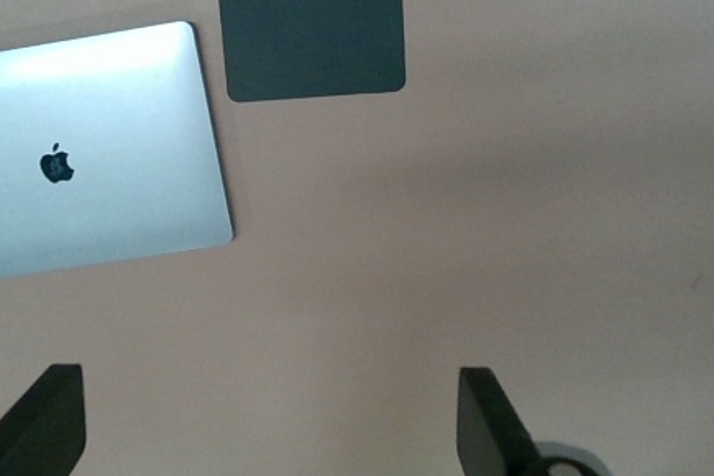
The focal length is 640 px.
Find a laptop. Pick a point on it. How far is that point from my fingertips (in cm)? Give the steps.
Where the fingertips would meet: at (270, 400), depth ≈ 16.4 cm
Laptop: at (51, 156), depth ≈ 59.4 cm
Forward = object depth − fingertip depth = 59.4 − 16.4 = 43.0 cm
Right of the fingertips ≈ -23.2 cm
Down from the fingertips ≈ -6.5 cm
Straight-line distance = √(forward² + right² + down²) = √(43.0² + (-23.2)² + (-6.5)²) = 49.3 cm
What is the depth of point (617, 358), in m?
0.652
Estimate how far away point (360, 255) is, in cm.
62.6
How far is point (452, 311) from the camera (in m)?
0.639
